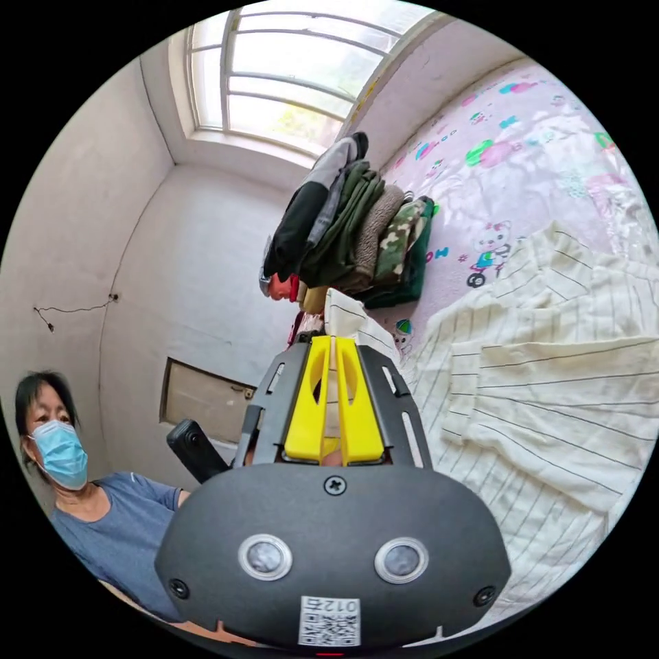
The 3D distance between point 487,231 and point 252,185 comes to 318 cm.
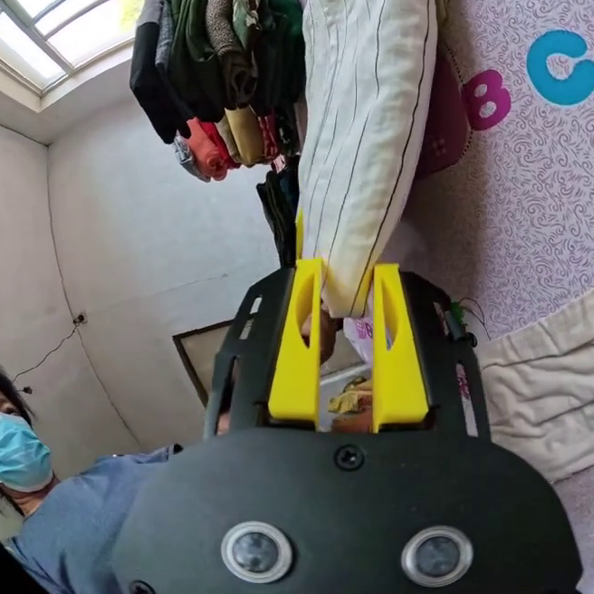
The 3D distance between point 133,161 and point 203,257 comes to 144 cm.
